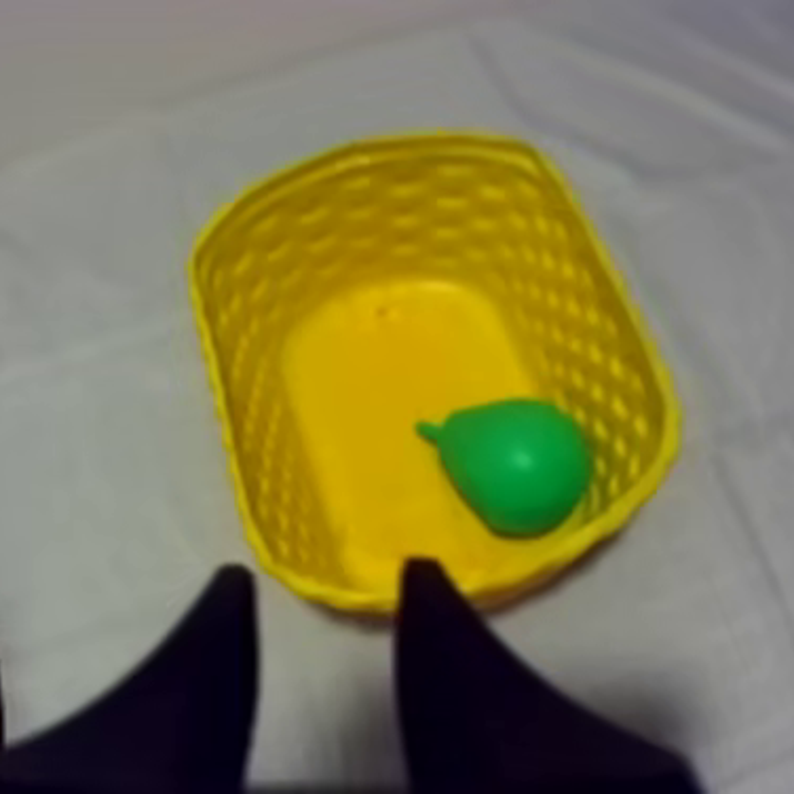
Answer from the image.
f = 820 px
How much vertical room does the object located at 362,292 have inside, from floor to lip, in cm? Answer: 10
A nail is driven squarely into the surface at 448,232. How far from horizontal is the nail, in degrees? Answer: 12
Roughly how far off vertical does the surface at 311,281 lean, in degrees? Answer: 9
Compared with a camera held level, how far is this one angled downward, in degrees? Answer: 63
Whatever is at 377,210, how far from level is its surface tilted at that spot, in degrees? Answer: 86
